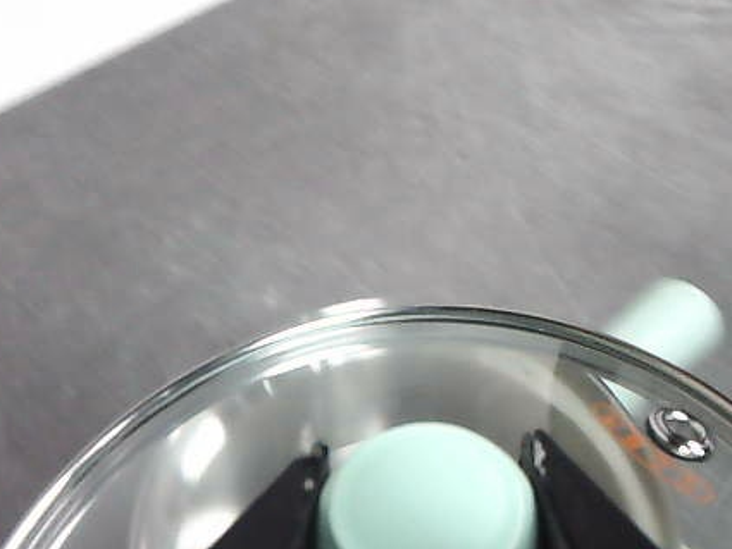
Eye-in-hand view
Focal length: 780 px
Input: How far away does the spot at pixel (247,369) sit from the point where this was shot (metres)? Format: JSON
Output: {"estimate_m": 0.17}
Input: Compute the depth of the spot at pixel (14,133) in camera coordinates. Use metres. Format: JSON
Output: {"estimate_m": 0.59}
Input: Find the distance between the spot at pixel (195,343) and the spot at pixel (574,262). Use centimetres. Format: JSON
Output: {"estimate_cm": 24}
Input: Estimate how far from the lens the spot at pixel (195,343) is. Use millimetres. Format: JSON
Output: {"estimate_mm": 453}
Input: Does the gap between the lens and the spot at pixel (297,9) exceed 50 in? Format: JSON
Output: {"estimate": false}
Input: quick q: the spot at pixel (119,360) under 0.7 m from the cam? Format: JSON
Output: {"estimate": true}
